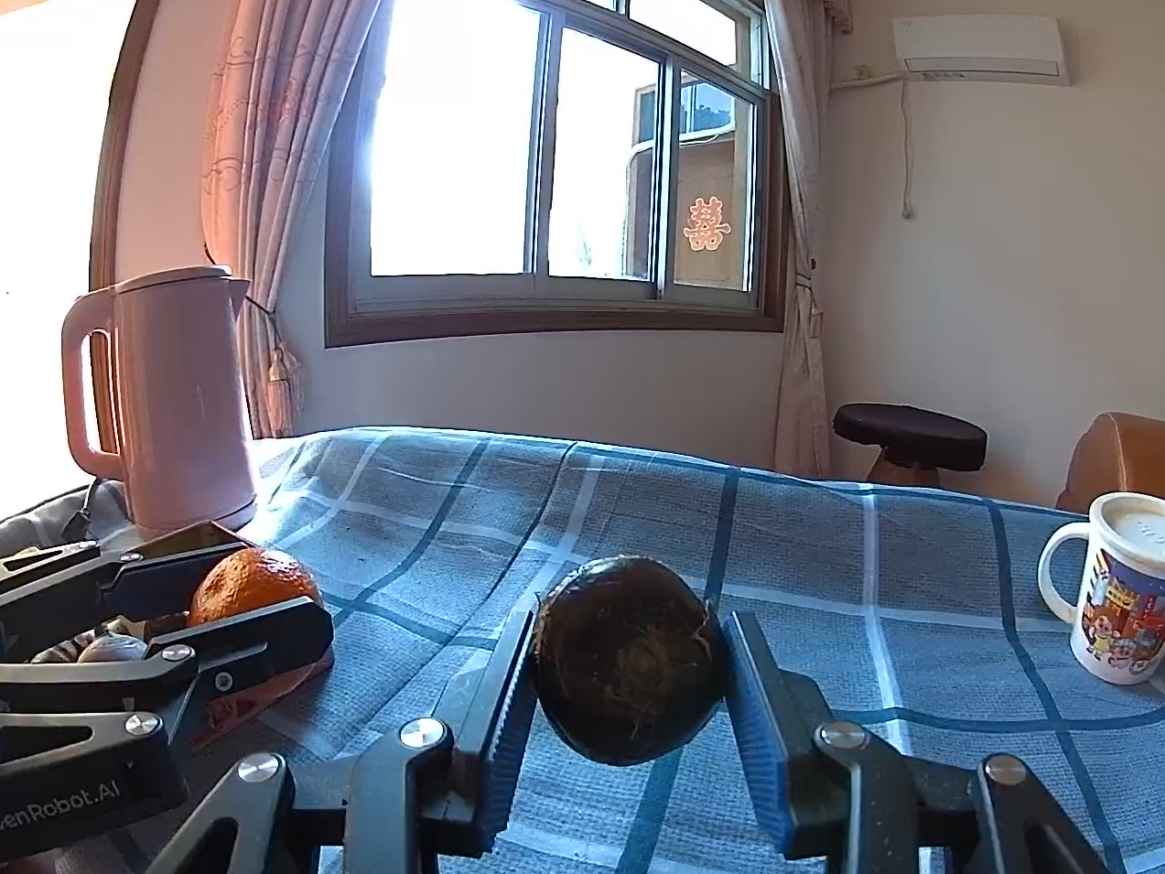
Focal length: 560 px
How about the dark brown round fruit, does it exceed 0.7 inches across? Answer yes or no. Yes.
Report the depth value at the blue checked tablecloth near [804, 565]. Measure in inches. 14.3
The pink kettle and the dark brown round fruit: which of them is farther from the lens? pink kettle
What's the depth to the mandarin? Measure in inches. 5.1
